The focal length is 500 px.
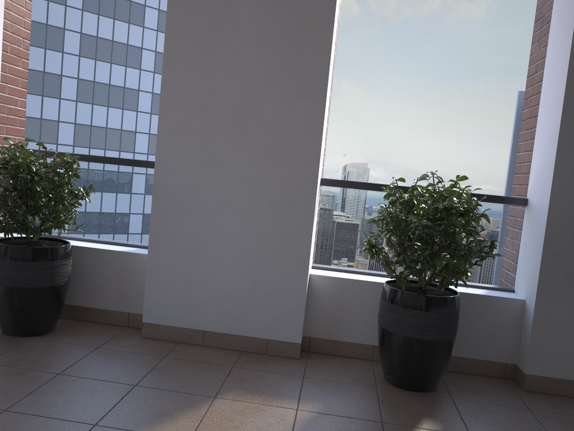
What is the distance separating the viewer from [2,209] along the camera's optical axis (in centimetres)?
287

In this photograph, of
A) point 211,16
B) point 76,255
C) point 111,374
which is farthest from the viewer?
point 76,255

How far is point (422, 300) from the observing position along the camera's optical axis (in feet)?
8.52

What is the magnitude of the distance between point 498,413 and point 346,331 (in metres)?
0.95

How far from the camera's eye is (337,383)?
271 cm

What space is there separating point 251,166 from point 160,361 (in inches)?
48.1

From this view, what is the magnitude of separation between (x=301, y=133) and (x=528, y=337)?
1.76 meters

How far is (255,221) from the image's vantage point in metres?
2.98

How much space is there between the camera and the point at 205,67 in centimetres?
295

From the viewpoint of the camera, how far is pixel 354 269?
10.8ft

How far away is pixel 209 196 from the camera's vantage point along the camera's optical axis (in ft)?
9.85

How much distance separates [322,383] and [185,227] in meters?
1.21

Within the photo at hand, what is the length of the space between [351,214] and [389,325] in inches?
32.9

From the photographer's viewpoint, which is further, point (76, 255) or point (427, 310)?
point (76, 255)

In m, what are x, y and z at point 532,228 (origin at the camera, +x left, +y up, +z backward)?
(-1.47, -0.08, -2.98)

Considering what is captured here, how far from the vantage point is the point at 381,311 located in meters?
2.77

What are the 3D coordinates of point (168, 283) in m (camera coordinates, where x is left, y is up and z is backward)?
(0.73, -0.42, -3.07)

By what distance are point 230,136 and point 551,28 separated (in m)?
2.06

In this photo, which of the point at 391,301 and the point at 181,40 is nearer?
the point at 391,301

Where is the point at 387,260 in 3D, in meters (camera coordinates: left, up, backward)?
(-0.56, -0.25, -2.76)

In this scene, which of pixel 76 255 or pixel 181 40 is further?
pixel 76 255

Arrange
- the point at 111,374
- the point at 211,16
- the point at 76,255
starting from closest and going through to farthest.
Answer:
the point at 111,374 < the point at 211,16 < the point at 76,255

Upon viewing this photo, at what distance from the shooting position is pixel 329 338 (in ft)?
10.3
